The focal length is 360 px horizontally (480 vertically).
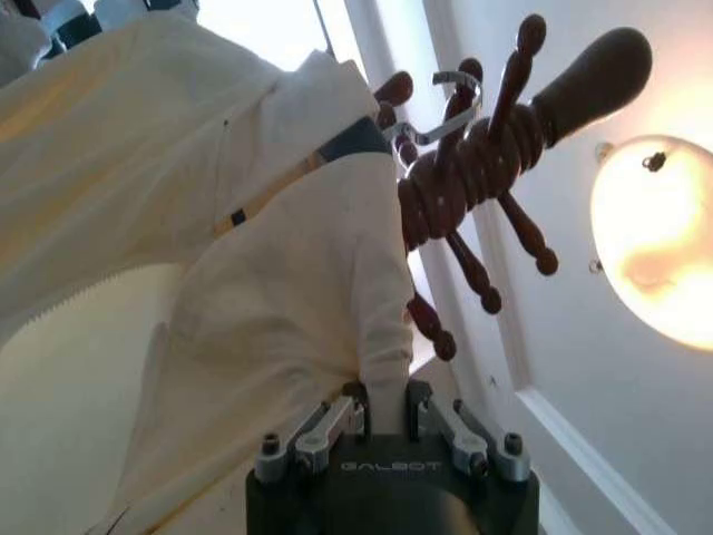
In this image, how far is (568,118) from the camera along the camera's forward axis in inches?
19.59

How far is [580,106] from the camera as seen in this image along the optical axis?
498 millimetres

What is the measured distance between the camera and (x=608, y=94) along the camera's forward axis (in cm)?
49.9
